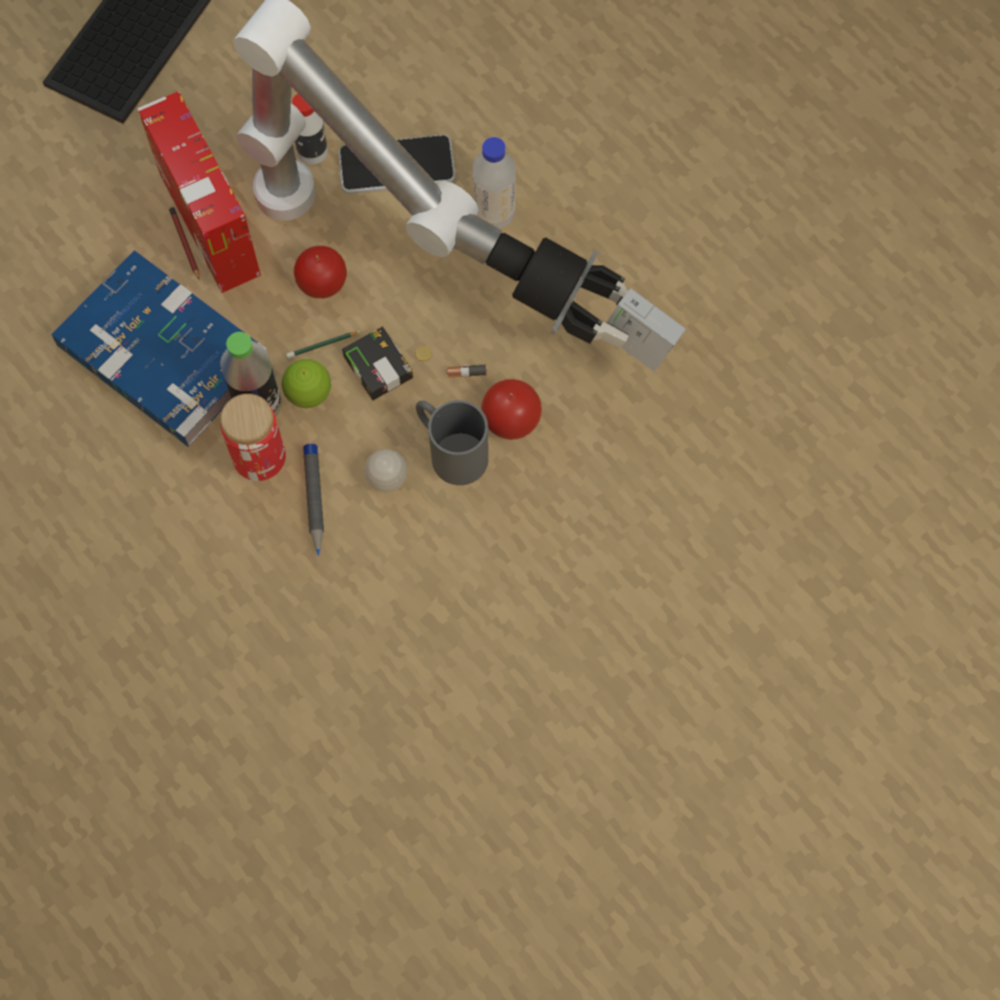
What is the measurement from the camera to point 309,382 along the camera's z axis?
2332 mm

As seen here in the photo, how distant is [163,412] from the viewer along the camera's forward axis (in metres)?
2.344

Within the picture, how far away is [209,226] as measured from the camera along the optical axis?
2.295 meters

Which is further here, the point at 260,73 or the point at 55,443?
the point at 55,443

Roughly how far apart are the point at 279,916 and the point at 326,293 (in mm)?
795

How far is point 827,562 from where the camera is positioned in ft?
7.549

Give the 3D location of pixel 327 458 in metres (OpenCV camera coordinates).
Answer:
(-0.220, -0.053, 2.355)

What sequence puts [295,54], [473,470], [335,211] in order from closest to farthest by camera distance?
[295,54]
[473,470]
[335,211]

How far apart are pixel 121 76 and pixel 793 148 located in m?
0.927

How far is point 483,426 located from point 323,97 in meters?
0.445

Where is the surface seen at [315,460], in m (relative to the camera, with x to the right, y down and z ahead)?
(-0.233, -0.050, 2.336)

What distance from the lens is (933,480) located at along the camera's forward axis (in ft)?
7.676

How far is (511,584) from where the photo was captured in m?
2.293

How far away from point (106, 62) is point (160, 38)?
0.082m

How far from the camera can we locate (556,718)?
2231 mm

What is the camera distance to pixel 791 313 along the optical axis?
242.6 cm
